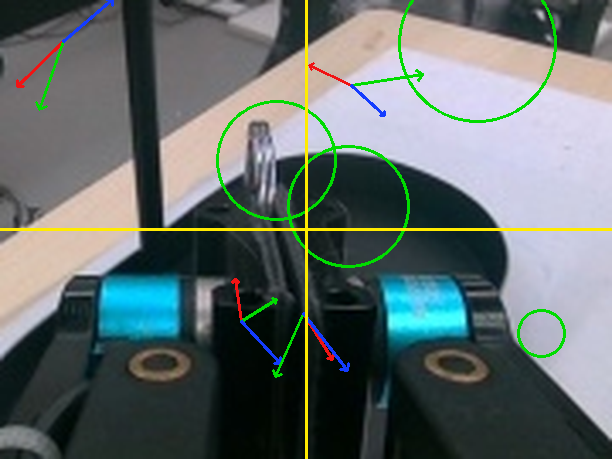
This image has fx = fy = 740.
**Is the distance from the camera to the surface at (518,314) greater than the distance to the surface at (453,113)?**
no

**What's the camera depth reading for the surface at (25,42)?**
207.1 centimeters

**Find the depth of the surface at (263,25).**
221.9 centimeters

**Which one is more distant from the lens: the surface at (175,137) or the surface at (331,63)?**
the surface at (331,63)

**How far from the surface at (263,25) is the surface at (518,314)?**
196.3 centimeters

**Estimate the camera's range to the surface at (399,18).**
72.6 centimeters

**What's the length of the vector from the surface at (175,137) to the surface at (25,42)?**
177.1 centimeters

